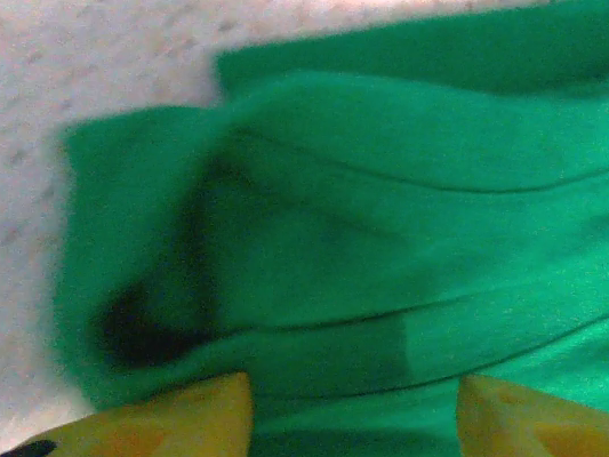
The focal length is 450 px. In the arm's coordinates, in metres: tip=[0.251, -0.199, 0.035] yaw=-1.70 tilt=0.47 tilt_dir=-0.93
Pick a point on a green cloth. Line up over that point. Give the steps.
Green cloth: at (390, 223)
Spot straight below the gripper: (338, 377)
Error right in the picture ≈ 0.011 m
Error up in the picture ≈ 0.036 m
Picture right, in the arm's axes = (cos(yaw), sin(yaw)) = (cos(-1.70), sin(-1.70)) = (-0.129, -0.992)
Picture up, in the arm's axes = (-sin(yaw), cos(yaw)) = (0.992, -0.129)
Move = error right × picture right + error up × picture up = 0.011 × (-0.129, -0.992) + 0.036 × (0.992, -0.129) = (0.034, -0.016) m
Target = tip + move = (0.251, -0.199) + (0.034, -0.016) = (0.285, -0.215) m
Distance to move = √(0.034² + (-0.016)²) = 0.038 m
Already lined up (within 0.02 m)? 0.038 ≥ 0.02, so no
